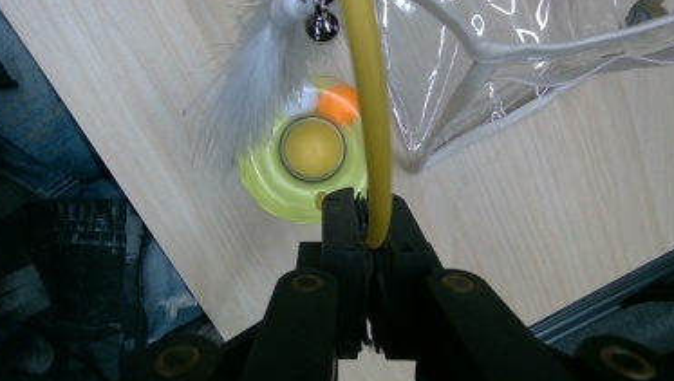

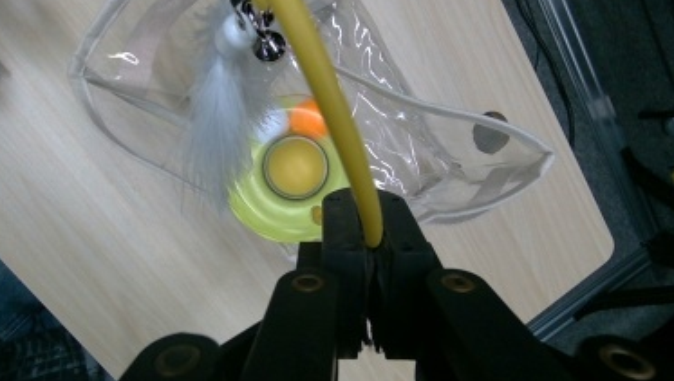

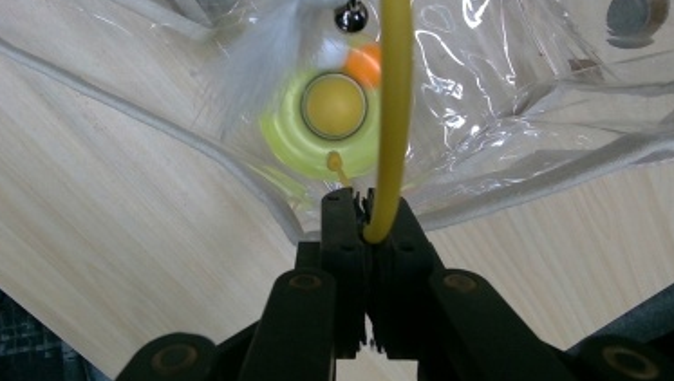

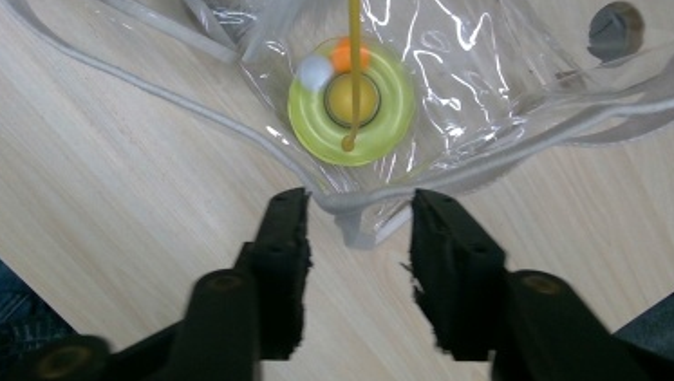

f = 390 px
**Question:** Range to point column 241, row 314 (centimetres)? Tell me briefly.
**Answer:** Point column 241, row 314 sits about 6.3 cm away.

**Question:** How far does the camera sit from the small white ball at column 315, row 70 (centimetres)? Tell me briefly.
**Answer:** Roughly 26.8 cm.

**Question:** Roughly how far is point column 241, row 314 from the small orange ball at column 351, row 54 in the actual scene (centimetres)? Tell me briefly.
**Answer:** Roughly 23.1 cm.

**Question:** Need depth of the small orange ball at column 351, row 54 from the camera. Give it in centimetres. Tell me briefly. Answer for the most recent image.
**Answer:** Maybe 26.4 cm.

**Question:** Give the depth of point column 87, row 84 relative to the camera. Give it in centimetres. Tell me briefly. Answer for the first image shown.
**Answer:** Roughly 32.5 cm.

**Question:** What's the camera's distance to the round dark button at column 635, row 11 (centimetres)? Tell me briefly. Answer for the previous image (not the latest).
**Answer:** Close to 29.7 cm.

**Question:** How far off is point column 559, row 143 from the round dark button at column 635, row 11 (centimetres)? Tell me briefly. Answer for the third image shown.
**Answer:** Around 10.6 cm.

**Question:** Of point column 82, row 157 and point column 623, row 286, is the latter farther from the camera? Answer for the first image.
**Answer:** yes

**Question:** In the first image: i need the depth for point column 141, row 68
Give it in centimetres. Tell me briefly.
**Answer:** Its depth is about 32.9 cm.

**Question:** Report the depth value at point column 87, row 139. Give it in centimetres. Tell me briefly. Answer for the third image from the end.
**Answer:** 38.1 cm.

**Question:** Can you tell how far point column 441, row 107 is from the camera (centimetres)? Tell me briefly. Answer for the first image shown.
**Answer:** Somewhere near 37.9 cm.

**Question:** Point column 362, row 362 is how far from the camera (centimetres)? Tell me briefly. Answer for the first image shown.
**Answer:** 42.6 cm.

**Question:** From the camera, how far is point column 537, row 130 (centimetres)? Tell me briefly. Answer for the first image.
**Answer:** Roughly 39.9 cm from the viewpoint.

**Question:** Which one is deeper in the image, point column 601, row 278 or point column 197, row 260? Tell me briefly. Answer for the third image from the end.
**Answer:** point column 601, row 278

